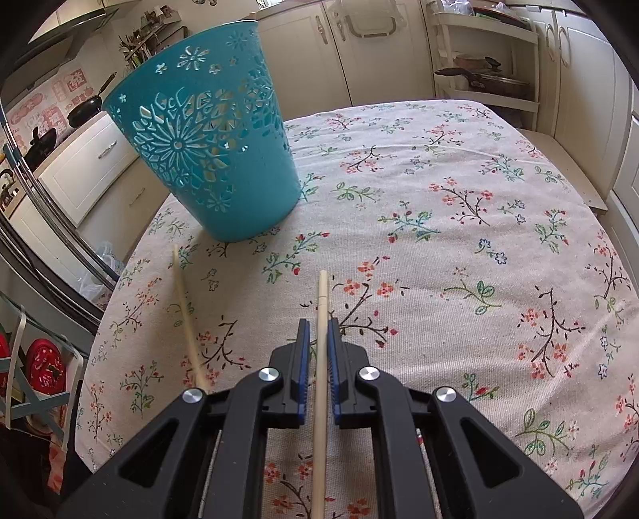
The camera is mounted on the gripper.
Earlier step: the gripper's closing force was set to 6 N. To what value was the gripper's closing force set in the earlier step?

The gripper's closing force was set to 6 N.

Now find how far the spot located at (x=439, y=238) is from the teal basket located at (x=208, y=160). (in metres)

0.156 m

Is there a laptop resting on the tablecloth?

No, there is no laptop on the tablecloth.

Estimate the distance that separates the spot at (x=130, y=272) and the chopstick located at (x=322, y=311). (in metres)

0.238 m

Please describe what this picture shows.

The picture shows a kitchen in which a black two-jawed gripper is positioned around a thin wooden stick above a table with a floral cloth, with another stick and a teal perforated container nearby.

what is distance of the spot located at (x=439, y=238) to the camera
(in metres)

0.144 m

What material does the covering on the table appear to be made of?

The covering appears to be made of woven fabric.

